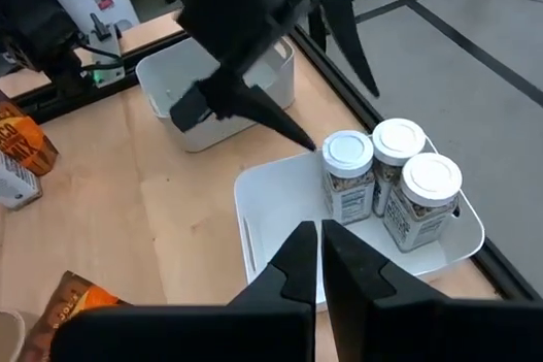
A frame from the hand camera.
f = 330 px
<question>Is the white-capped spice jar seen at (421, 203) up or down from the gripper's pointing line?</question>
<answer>Down.</answer>
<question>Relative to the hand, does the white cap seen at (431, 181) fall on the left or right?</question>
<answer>Right.</answer>
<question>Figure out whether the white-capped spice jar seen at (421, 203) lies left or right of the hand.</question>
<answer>Right.</answer>
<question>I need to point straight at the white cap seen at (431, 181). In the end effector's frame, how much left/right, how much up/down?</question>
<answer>Right by 10.5 cm; down by 3.7 cm.</answer>
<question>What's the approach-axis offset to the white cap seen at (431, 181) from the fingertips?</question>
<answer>About 14.7 cm.</answer>
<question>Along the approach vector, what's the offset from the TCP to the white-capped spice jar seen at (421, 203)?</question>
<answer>About 14.2 cm.</answer>
